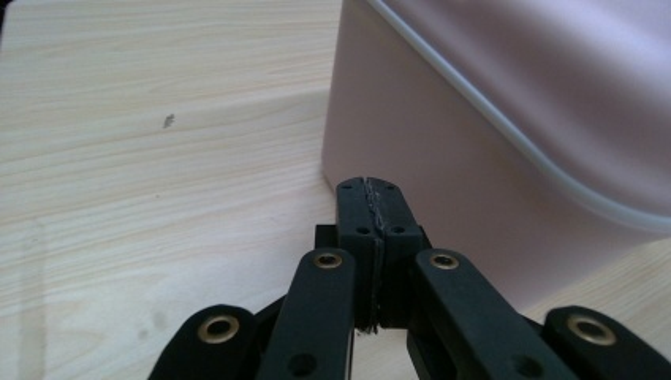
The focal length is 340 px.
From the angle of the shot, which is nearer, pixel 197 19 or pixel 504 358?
pixel 504 358

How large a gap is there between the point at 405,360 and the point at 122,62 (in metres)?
0.315

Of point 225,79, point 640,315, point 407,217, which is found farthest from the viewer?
point 225,79

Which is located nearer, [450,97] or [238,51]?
[450,97]

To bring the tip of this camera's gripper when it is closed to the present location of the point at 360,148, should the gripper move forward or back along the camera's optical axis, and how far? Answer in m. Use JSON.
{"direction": "forward", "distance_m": 0.071}

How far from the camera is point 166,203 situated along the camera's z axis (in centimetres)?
21.2

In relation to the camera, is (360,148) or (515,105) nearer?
(515,105)

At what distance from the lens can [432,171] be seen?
0.127 m

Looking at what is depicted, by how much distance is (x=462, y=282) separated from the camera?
0.218 ft

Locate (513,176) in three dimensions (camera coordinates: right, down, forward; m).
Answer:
(0.045, -0.003, 0.086)

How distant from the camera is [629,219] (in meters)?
0.084

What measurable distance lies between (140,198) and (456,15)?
200 millimetres

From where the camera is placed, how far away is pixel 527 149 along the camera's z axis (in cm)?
9.4

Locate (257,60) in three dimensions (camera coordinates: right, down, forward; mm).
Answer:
(-73, -121, 320)

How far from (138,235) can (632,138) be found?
220mm

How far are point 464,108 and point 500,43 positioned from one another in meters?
0.023

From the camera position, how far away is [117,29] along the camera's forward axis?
0.319 metres

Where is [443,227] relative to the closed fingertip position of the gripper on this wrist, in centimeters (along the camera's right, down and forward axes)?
(3.1, 0.6, 1.6)

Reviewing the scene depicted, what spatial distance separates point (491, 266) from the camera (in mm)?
107

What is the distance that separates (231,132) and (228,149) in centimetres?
1.9

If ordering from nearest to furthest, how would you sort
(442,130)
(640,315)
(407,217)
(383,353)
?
(407,217) < (442,130) < (383,353) < (640,315)

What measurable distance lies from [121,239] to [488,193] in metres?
0.193

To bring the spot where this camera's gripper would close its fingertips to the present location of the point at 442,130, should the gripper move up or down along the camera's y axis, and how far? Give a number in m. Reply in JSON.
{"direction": "up", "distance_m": 0.026}

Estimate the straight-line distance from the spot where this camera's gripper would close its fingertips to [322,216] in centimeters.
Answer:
11.1

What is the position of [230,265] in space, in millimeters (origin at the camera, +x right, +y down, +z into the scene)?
(-59, 42, 193)

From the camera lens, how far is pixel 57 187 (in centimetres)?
20.8

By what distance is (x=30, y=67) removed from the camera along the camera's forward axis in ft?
0.888
